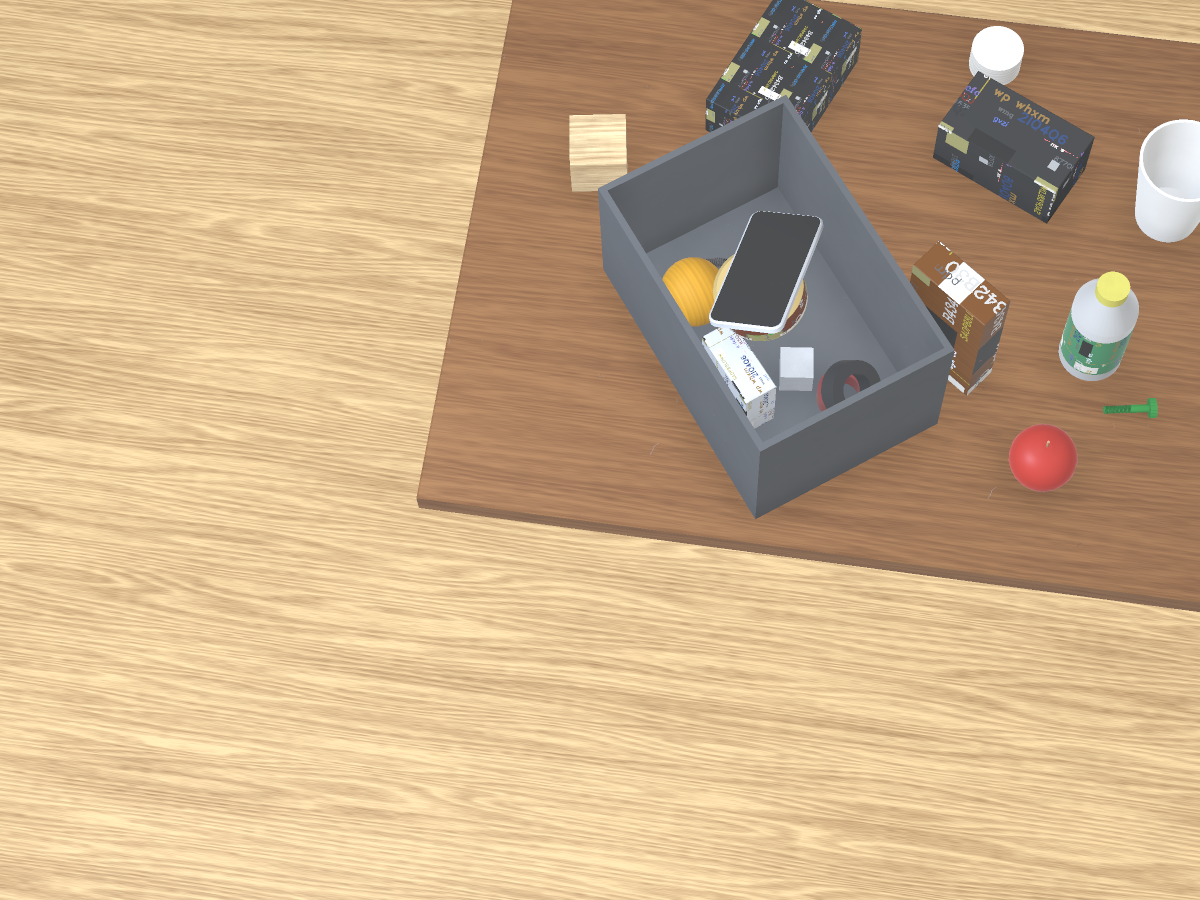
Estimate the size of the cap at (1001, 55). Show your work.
Real size ≈ 5.1 cm
Endpoints: (972, 48), (1021, 60)
Apparent size = √((1021 − 972)² + (60 − 48)²) = 50 px
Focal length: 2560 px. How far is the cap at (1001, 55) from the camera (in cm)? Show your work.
Distance = focal length × real size ÷ apparent size = 2560 × 5.1 ÷ 50 = 261.1 cm
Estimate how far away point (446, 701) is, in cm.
333.8
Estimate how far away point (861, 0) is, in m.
3.71
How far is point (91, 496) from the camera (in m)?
3.46
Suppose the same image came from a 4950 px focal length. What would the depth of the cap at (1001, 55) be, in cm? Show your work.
Distance = focal length × real size ÷ apparent size = 4950 × 5.1 ÷ 50 = 504.9 cm
